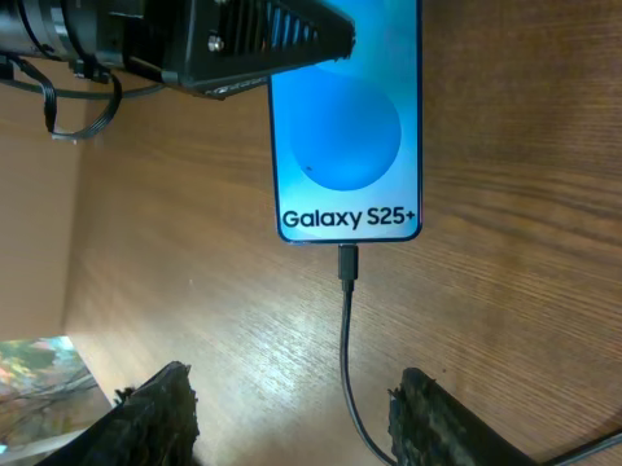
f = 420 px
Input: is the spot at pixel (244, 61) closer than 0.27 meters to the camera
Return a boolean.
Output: True
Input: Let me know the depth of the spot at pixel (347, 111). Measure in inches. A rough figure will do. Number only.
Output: 8
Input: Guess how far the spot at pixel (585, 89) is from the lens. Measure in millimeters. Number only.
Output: 205
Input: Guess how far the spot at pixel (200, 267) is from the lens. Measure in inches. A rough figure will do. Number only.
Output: 18
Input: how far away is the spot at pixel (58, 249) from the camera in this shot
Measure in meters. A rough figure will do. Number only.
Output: 0.78
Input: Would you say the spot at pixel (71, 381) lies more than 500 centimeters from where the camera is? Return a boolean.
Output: False
